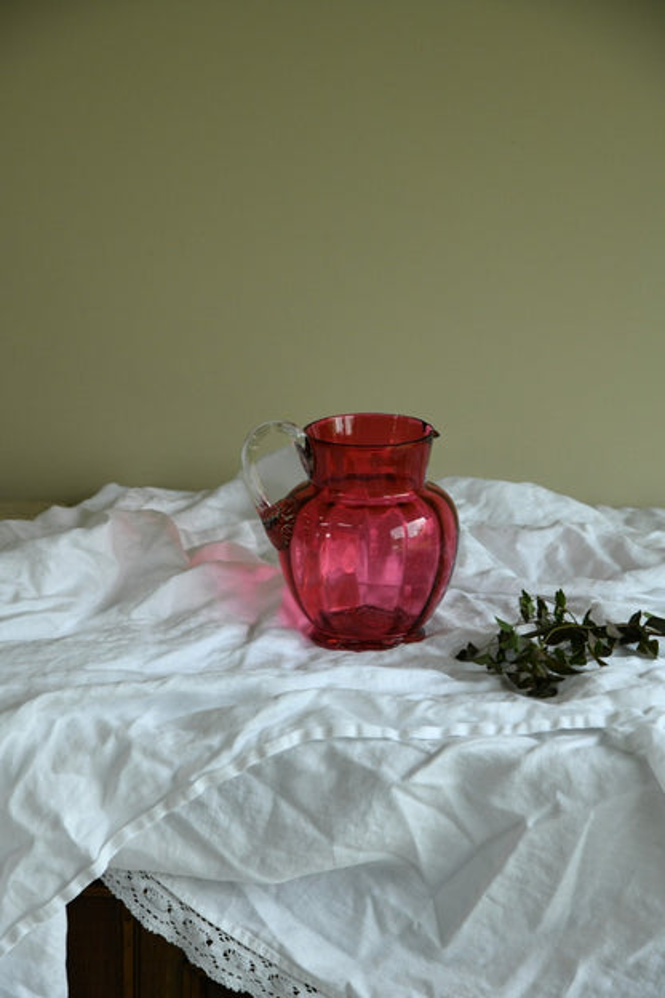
Planning a pinch grasp: is the cranberry glass jug narrower than the 0.2 m finger gap?

yes

Okay, and how long is the jug rim (m)? Leave out the unit.

0.10

